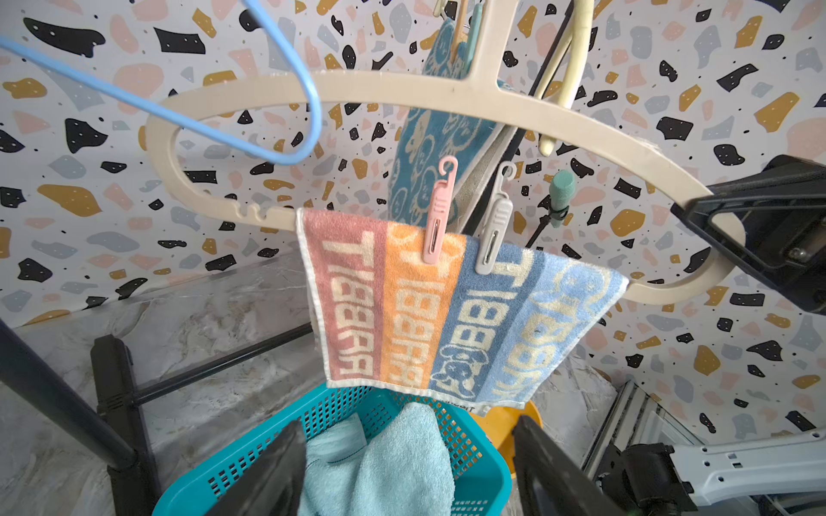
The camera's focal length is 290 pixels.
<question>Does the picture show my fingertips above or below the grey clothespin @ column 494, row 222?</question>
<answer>Below.</answer>
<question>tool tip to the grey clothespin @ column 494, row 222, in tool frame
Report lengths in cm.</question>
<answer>Right 6.4 cm, then up 2.0 cm, then forward 14.2 cm.</answer>
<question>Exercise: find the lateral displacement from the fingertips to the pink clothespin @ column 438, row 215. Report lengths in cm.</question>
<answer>Right 2.2 cm.</answer>
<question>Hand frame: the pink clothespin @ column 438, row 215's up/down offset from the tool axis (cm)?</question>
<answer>Up 2.4 cm.</answer>
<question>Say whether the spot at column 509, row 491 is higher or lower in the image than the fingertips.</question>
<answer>Lower.</answer>
